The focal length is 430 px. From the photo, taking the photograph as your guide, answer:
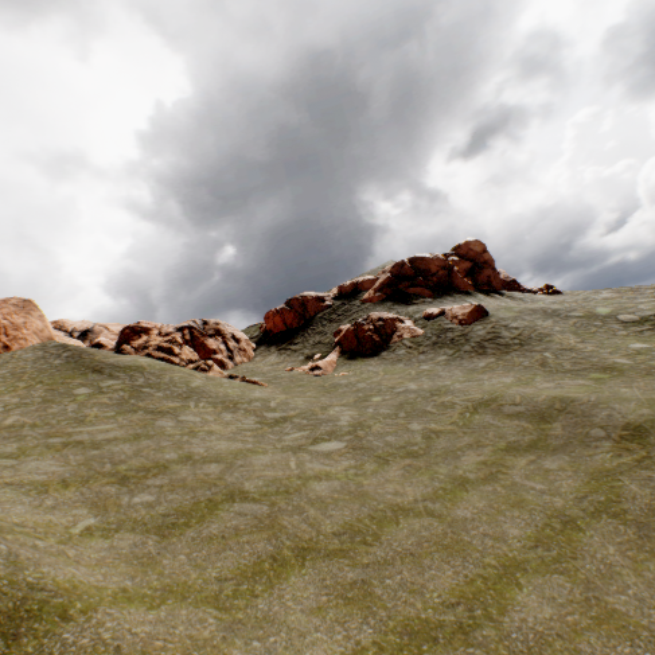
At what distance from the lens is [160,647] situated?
22.1 ft

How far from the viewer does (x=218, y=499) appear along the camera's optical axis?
12.4 m

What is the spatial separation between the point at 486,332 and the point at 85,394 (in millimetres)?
25602

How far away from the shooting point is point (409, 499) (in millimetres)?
12743

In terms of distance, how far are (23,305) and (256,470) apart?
31.1 m

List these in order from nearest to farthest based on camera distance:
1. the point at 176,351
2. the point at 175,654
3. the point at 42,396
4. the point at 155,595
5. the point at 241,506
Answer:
the point at 175,654, the point at 155,595, the point at 241,506, the point at 42,396, the point at 176,351

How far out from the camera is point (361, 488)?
1346 cm

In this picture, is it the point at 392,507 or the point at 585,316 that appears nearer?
the point at 392,507

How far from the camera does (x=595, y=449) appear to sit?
1469 centimetres

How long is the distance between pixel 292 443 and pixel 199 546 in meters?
7.78

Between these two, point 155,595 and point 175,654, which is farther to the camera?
point 155,595

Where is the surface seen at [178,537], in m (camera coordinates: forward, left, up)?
(10.51, 3.62, -5.09)

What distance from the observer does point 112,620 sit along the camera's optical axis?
6.95 m

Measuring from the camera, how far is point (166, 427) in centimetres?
1834

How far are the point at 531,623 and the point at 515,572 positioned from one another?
4.96 feet

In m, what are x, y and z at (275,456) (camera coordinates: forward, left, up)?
(16.00, 1.95, -4.78)

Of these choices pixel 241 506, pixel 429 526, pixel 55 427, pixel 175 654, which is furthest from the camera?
pixel 55 427

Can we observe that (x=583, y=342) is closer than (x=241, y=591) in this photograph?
No

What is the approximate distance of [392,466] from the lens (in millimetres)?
15482

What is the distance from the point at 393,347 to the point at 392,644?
26933 millimetres

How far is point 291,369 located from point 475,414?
1864 centimetres

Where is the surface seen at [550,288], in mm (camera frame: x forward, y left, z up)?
(51077, -26299, 4579)

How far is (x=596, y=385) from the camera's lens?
20.5 m
